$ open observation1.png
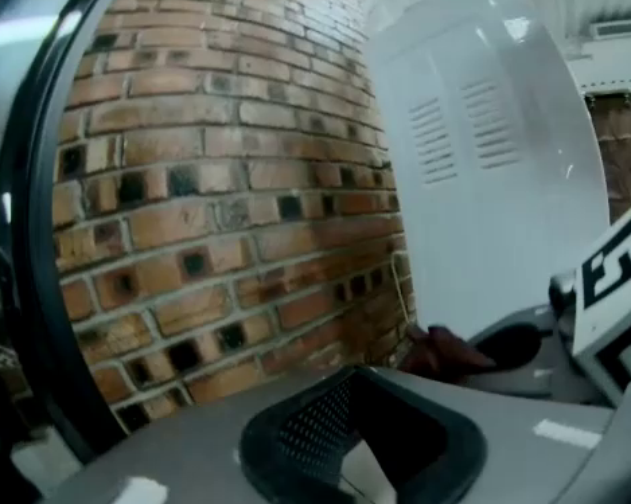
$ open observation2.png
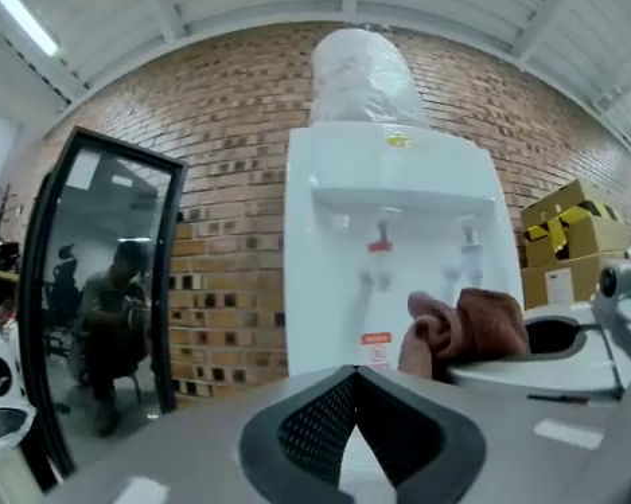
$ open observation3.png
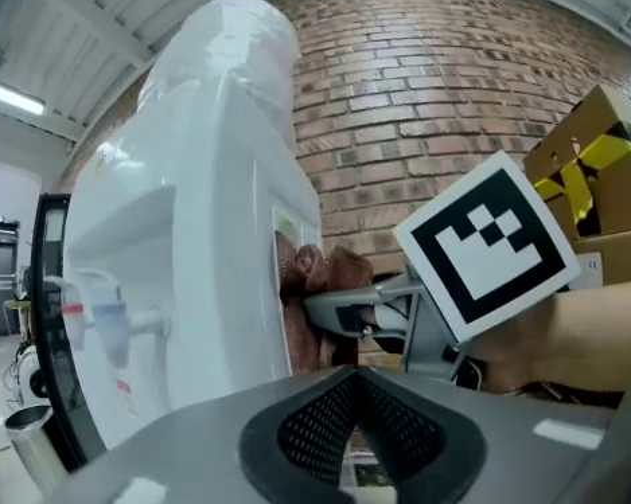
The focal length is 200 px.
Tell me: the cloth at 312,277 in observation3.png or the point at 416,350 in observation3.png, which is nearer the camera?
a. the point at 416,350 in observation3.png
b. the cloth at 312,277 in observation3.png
a. the point at 416,350 in observation3.png
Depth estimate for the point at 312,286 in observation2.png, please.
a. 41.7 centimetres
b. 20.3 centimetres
b. 20.3 centimetres
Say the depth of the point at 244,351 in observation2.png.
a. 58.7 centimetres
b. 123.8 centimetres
a. 58.7 centimetres
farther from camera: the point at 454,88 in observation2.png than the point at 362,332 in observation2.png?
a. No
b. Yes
b. Yes
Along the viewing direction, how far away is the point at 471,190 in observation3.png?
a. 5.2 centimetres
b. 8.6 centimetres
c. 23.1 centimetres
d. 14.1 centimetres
b. 8.6 centimetres
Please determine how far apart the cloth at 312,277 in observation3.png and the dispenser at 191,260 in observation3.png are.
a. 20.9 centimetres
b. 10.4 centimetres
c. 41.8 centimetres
b. 10.4 centimetres
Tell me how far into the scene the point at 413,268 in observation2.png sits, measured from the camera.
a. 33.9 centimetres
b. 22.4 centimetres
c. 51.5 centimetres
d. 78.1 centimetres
b. 22.4 centimetres
